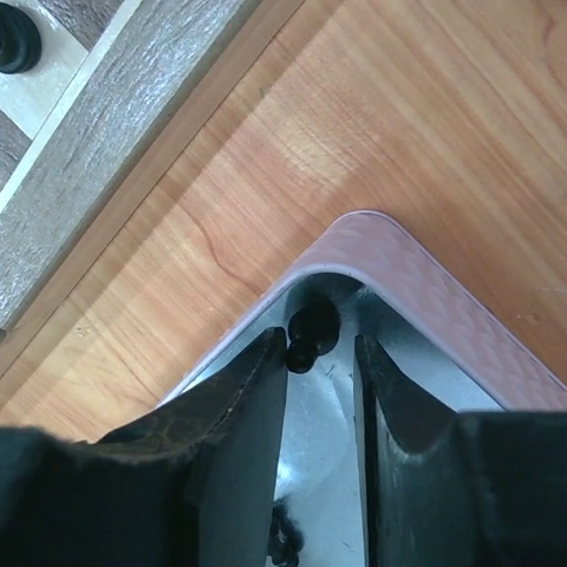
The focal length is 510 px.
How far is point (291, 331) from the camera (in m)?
0.147
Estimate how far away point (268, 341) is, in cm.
13.5
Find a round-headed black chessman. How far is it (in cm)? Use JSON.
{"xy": [0, 34], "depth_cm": 11.8}
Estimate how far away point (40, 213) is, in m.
0.139
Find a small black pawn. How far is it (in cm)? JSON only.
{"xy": [313, 324], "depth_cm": 14.5}
